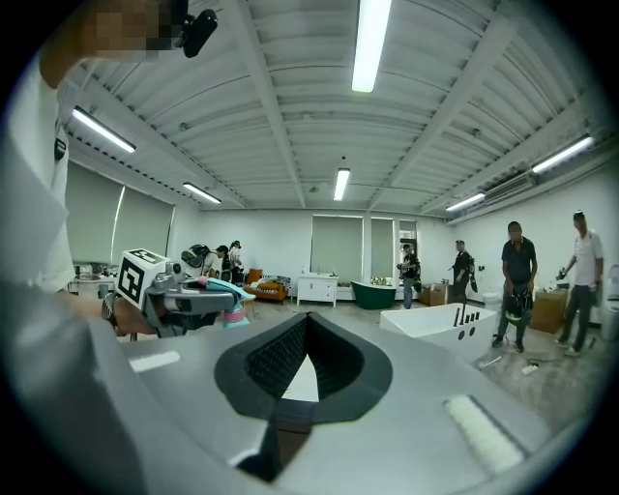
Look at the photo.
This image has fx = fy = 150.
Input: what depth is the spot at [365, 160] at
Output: 2.24 metres.
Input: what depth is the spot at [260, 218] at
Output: 4.57 metres.
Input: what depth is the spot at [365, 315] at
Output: 2.98 metres.
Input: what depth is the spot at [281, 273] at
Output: 4.32 metres.
